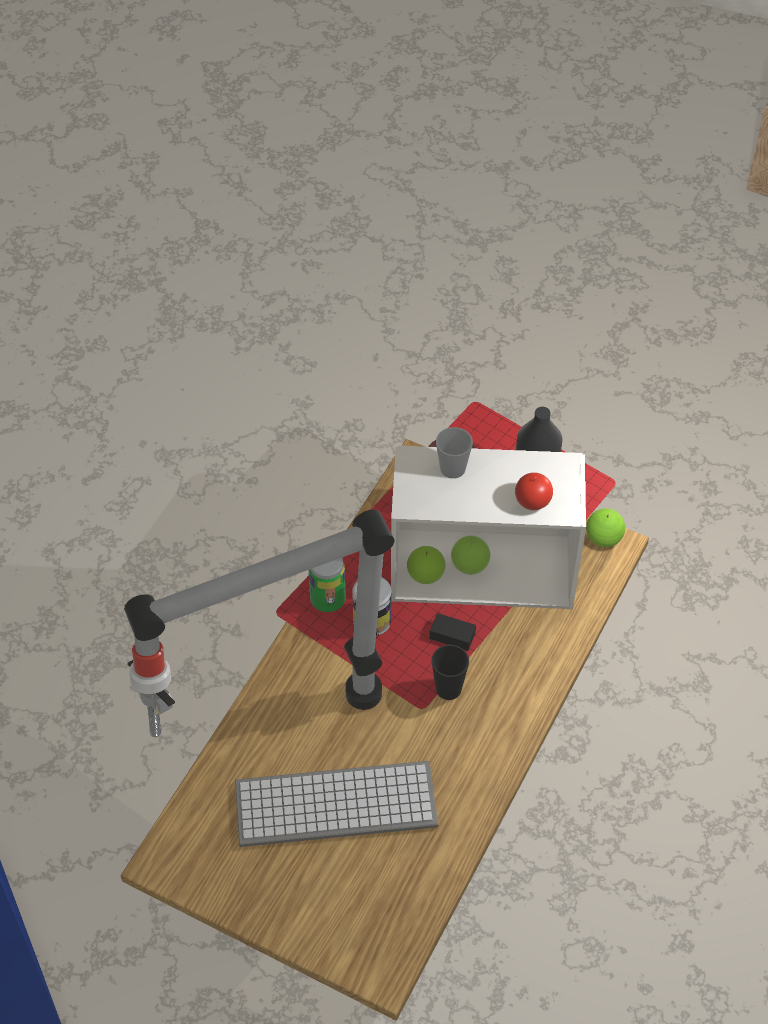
Question: What's the depth to the cup at [453, 451] in metres?
Answer: 3.29

Question: what depth is the jar at [328, 586] at
Answer in metres.
Answer: 3.35

Question: Tell me: the spot at [648, 587] or the spot at [361, 775], which is nearer the camera?
Answer: spot at [361, 775]

Question: Estimate the distance that separates the spot at [536, 549] and the keyboard at [335, 803]. Answer in metres.
Answer: 0.69

Question: Report the point-to-point distance between the spot at [370, 790] and the jar at [328, 586]. Answer in metres.
Answer: 0.41

Question: Please tell me the depth of the keyboard at [335, 803] as seen from the camera. Answer in metres.
Answer: 3.18

